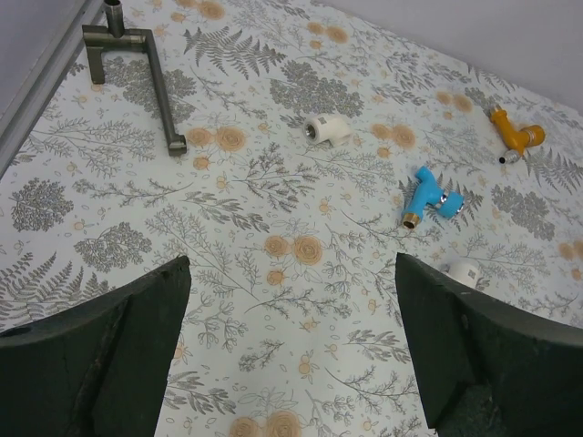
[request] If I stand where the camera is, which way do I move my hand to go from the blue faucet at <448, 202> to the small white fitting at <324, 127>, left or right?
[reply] left
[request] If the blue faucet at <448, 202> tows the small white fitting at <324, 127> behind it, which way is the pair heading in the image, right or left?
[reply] right
